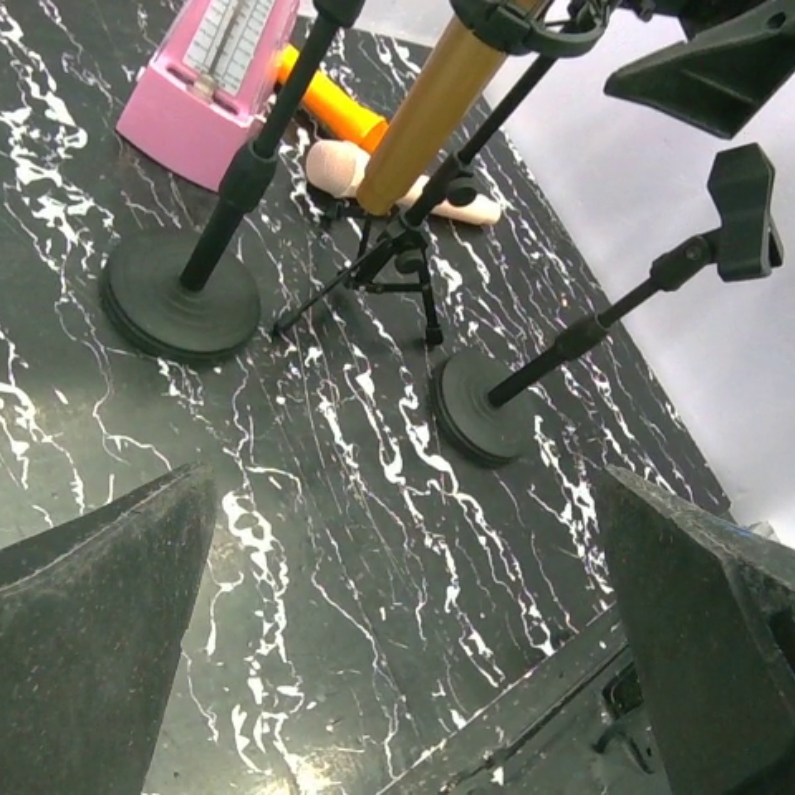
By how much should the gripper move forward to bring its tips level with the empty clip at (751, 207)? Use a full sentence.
The empty clip at (751, 207) lies ahead of the gripper tips, along the gripper axis, by 25.6 centimeters.

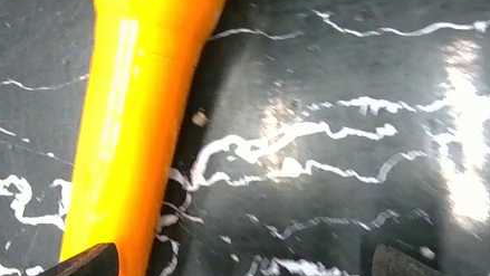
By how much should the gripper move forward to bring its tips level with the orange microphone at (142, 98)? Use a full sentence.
The orange microphone at (142, 98) lies ahead of the gripper tips, along the gripper axis, by 4.1 centimeters.

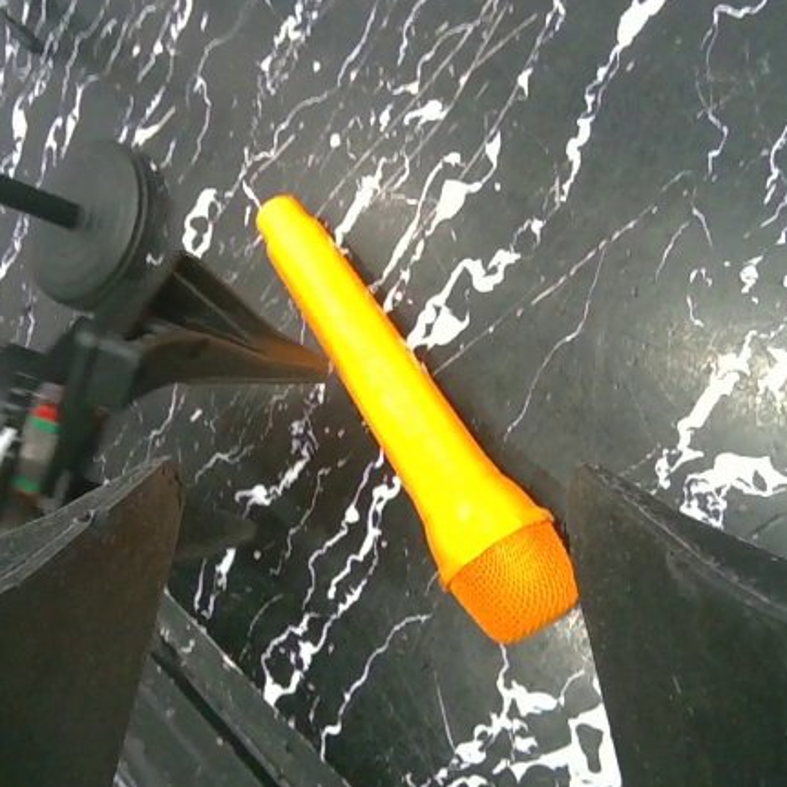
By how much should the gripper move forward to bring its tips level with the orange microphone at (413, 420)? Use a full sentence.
The orange microphone at (413, 420) lies ahead of the gripper tips, along the gripper axis, by 9.6 centimeters.

